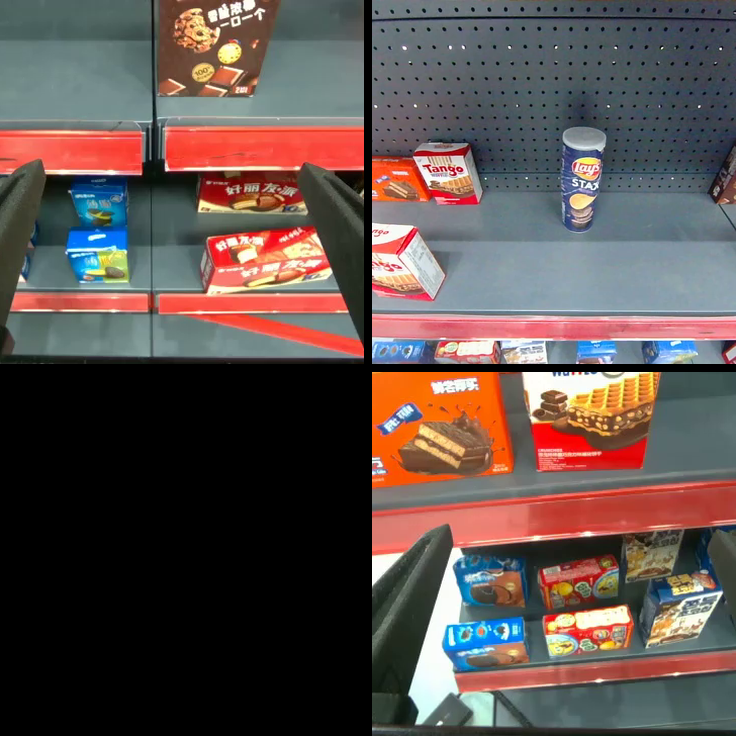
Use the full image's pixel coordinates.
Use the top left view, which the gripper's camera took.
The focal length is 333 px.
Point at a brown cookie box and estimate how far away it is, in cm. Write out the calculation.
Pixel: (218, 45)
Edge pixels: (156, 48), (266, 48)
Size in the image = 266 - 156 = 110 px
Physical size ≈ 8.8 cm
Depth = focal length * physical size / size in the image = 333 * 8.8 / 110 = 26.6 cm
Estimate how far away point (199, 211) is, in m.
0.641
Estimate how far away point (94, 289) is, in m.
0.547
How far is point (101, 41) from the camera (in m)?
0.352
